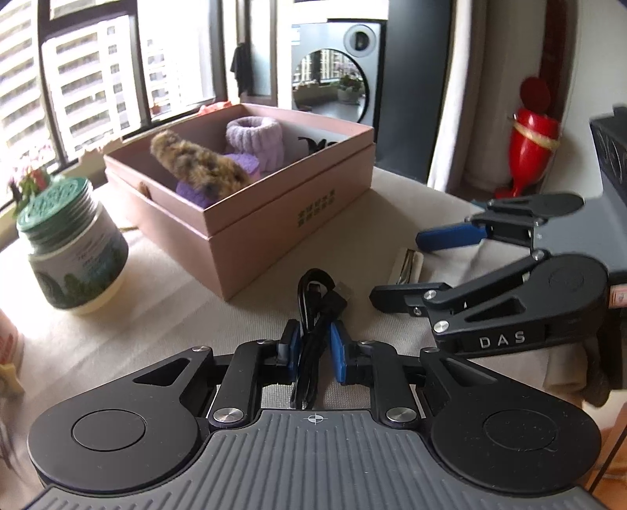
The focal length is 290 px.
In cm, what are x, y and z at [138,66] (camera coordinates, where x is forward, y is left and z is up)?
(140.9, 120.5, 131.4)

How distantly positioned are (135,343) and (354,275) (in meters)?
0.152

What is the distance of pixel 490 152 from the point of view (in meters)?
1.236

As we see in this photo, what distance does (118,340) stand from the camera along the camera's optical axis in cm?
15.0

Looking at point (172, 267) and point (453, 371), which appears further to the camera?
point (172, 267)

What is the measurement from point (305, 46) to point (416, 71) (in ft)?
2.231

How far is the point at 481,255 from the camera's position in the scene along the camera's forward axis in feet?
0.739

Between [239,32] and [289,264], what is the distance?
7.311ft

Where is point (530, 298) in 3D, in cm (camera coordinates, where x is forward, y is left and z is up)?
(9.6, -8.9, -1.7)

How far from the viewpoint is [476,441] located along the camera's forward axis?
50 mm

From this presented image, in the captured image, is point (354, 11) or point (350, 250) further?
point (354, 11)

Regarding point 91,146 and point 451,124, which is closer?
point 451,124

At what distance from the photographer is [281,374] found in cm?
9.2

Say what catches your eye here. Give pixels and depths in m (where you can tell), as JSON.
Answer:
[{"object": "black cable", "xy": [314, 314]}, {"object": "box", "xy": [274, 220], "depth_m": 0.185}]

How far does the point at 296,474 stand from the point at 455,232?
19.4cm

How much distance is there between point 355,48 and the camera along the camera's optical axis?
1181 millimetres

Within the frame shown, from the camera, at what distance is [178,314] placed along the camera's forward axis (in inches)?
6.68

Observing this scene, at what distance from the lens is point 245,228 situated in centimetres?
16.6
